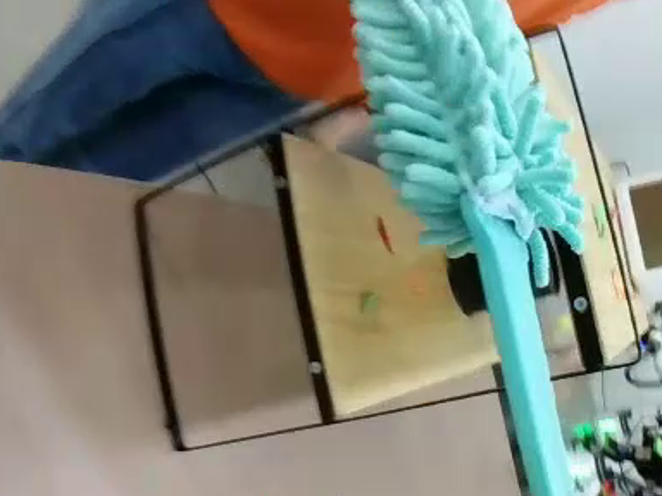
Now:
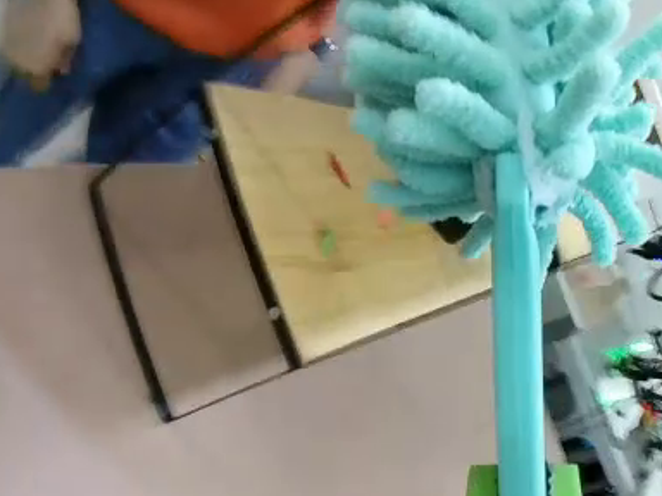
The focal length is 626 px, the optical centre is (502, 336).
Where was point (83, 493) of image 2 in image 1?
out of view
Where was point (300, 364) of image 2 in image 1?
[333, 419]
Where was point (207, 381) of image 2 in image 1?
[222, 416]
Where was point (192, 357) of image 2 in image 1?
[211, 390]
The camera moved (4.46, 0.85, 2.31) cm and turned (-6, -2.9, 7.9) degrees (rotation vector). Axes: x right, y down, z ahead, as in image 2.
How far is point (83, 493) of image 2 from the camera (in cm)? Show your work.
In image 1: out of view, so can't triangulate
Depth ≈ 35.5 cm
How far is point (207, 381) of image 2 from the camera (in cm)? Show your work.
In image 1: (222, 416)
Lens distortion: too large to triangulate
Depth ≈ 49.6 cm
